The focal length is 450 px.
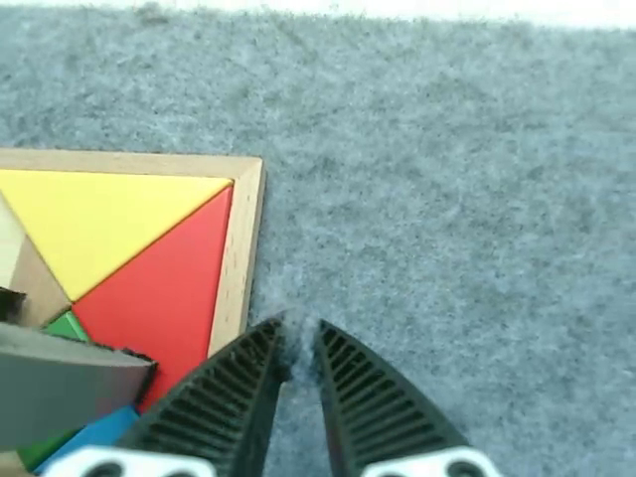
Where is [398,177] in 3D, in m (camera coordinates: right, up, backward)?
(0.027, 0.024, -0.173)

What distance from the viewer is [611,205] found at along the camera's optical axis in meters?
0.166

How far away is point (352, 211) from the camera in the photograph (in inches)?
6.65

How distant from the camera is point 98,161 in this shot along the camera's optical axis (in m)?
0.171

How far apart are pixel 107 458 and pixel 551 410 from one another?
0.130 m

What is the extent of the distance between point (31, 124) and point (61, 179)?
4.1cm

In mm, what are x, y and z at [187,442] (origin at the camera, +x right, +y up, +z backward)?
(-26, -37, -81)

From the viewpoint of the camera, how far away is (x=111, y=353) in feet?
0.435

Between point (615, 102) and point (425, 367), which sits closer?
point (425, 367)

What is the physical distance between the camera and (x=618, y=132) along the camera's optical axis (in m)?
0.176

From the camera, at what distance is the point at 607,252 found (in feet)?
0.525

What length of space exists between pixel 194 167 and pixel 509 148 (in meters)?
0.121

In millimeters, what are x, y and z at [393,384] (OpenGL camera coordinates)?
(14, -33, -101)

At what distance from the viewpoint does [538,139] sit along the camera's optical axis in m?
0.176

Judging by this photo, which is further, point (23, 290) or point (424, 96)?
point (424, 96)

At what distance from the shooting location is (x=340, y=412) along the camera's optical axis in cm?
9.2

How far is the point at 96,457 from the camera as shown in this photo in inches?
2.82

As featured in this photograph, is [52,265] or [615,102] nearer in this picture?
[52,265]

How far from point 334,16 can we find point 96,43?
0.351ft

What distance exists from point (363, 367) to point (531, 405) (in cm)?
7.3

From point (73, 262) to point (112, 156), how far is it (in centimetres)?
4.3
